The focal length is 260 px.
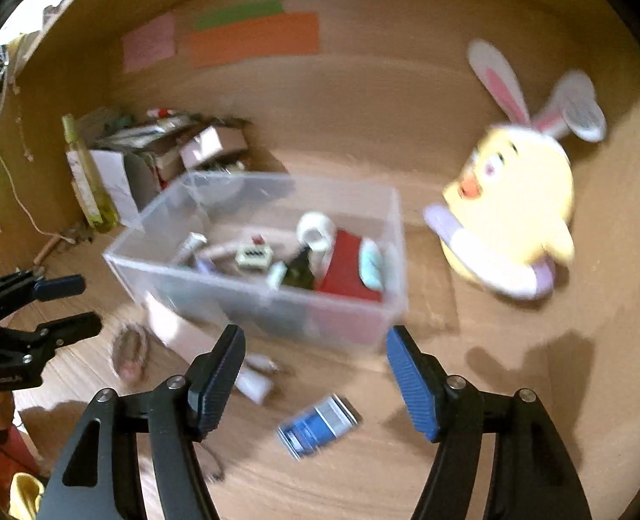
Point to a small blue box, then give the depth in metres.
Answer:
[319, 423], 0.158 metres

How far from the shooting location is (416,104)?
0.266 m

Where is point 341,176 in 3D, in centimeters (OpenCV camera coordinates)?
(3.1, -12.0, 36.3)

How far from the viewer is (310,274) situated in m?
0.227

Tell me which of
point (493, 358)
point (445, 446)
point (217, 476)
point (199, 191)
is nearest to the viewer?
point (445, 446)

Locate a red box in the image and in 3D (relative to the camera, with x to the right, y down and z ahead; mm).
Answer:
(347, 266), at (25, 6, 245)

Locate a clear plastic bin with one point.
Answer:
[362,196]

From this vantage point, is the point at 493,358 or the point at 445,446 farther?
the point at 493,358

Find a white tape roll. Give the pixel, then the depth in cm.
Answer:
(315, 230), 27.1 cm

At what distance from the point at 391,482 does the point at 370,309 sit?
0.421 feet

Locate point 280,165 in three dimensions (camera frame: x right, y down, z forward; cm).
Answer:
(-6.0, -14.3, 37.8)

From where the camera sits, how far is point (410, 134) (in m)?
0.294

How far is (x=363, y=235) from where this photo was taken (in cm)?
30.5

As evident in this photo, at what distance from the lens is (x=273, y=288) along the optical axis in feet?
0.540

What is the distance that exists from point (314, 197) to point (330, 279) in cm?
10.5

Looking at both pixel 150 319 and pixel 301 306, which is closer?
pixel 301 306

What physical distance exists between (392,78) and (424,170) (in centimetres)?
13.0

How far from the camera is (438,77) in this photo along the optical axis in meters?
0.232

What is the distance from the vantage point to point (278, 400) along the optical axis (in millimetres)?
177

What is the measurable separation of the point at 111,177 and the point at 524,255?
19.89 inches

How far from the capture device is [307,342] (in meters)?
0.208
